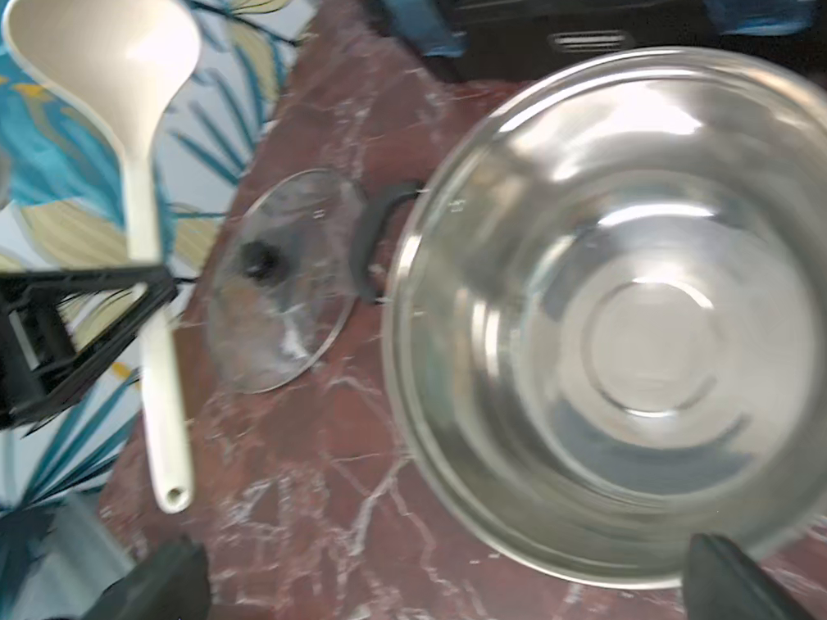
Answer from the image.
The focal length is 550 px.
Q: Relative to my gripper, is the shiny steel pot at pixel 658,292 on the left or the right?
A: Right
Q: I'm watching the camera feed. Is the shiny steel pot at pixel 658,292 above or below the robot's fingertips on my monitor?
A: Above
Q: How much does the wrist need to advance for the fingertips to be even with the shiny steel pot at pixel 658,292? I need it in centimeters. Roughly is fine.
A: ~27 centimeters
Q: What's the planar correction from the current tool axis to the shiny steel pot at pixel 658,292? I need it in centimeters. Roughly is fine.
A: Right 15 centimeters, then down 11 centimeters
